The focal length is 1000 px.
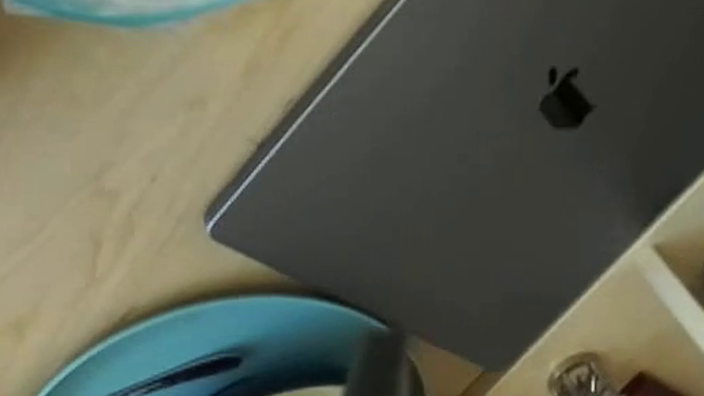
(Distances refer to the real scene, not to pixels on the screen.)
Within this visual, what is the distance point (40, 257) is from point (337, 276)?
15.9 centimetres

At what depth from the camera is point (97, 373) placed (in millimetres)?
589

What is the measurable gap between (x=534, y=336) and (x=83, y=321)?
287 millimetres

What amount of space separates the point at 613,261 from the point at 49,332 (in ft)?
1.14

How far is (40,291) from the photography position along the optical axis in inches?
21.63

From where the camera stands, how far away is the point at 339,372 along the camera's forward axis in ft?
2.09

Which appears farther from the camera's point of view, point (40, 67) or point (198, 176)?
point (198, 176)

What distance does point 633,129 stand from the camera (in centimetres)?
58.4

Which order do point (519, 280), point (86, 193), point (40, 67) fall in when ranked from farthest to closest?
point (519, 280) > point (86, 193) > point (40, 67)

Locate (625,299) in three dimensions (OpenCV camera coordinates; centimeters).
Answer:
(18.9, 7.0, 67.2)

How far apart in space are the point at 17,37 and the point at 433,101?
20.1cm

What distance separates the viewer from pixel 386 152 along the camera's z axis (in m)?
0.55

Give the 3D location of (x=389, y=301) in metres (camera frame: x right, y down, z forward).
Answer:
(0.024, 0.063, 0.609)

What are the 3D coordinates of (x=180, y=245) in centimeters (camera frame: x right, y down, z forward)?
(-9.1, 2.6, 55.9)

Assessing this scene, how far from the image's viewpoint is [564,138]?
1.883 feet

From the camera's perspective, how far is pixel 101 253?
0.55 m

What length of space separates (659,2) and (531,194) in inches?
5.23

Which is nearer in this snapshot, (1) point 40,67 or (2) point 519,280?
(1) point 40,67

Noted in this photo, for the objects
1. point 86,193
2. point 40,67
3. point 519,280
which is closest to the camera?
point 40,67

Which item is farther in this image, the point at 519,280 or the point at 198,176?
the point at 519,280

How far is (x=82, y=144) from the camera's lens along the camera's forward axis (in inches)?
19.92

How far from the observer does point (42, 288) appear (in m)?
0.55

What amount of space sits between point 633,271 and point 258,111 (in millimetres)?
284
